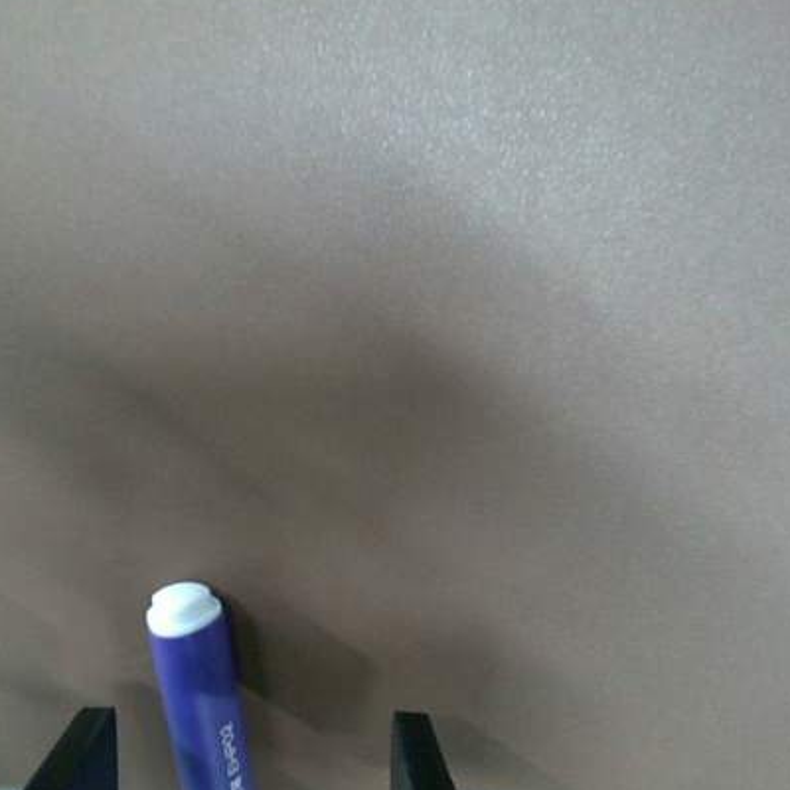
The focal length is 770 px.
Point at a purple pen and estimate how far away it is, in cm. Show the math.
Location: (186, 621)
Opposite edges: (176, 763), (248, 750)
Apparent size = √((248 - 176)² + (763 - 750)²) = 73 px
True size ≈ 1.5 cm
Depth = focal length · true size / apparent size = 770 · 1.5 / 73 = 15.8 cm
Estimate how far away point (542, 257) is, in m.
0.133
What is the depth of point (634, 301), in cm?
13.4
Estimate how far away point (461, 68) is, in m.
0.126
